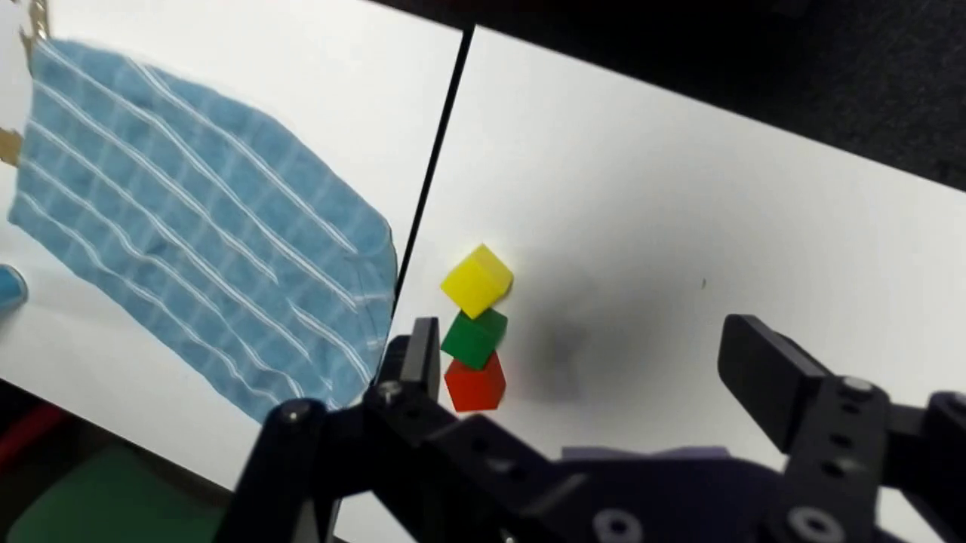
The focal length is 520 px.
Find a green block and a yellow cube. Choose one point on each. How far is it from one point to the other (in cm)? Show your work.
Green block: pixel (474, 334), depth ≈ 53.3 cm
Yellow cube: pixel (478, 281), depth ≈ 50.6 cm
Gap in the image plane ≈ 5.5 cm
Depth gap = 53.3 − 50.6 = 2.7 cm
Straight-line distance = √(gap in the image plane² + depth gap²) = √(5.5² + 2.7²) = 6.1 cm
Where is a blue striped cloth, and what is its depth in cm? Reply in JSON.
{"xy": [179, 198], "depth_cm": 62.7}
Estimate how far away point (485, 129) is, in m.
0.500
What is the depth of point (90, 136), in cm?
62.9
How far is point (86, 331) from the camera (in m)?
0.765
